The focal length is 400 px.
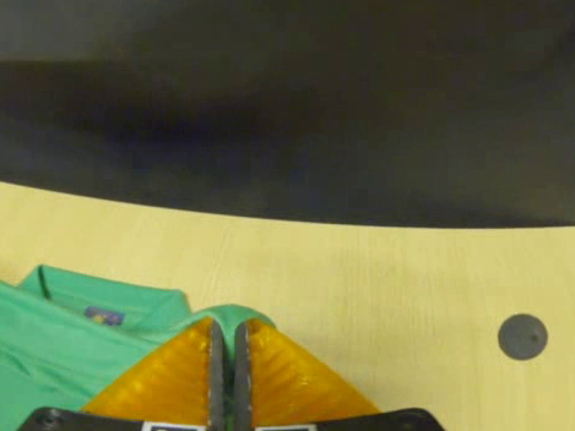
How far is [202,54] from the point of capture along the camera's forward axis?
0.281m

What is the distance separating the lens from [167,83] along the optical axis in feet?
1.015

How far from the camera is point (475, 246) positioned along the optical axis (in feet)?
1.229

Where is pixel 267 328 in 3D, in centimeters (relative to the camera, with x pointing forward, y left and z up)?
(13.7, 0.6, -4.7)

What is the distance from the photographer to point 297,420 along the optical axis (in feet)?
0.277

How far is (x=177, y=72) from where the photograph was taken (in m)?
0.298

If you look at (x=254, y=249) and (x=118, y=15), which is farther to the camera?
(x=254, y=249)

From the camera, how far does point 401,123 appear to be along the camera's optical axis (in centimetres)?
31.4

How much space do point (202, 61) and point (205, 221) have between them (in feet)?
0.596

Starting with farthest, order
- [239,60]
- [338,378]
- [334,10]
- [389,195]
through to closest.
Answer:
[389,195] → [239,60] → [334,10] → [338,378]

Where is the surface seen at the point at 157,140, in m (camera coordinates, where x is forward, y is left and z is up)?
(0.368, 0.129, 0.083)

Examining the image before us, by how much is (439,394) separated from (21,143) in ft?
1.803

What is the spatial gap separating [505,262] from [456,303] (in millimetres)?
81

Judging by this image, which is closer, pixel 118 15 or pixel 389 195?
pixel 118 15

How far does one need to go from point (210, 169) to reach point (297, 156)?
0.094m

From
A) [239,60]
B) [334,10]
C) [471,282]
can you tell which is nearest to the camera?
[334,10]

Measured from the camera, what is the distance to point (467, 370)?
28.4cm

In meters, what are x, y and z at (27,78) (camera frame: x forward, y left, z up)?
(0.318, 0.269, 0.152)

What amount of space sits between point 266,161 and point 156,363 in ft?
0.938

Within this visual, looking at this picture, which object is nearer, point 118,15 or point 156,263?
point 118,15

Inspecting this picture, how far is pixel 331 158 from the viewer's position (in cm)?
35.7

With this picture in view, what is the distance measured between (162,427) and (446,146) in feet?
1.072

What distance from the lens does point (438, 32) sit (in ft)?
0.784
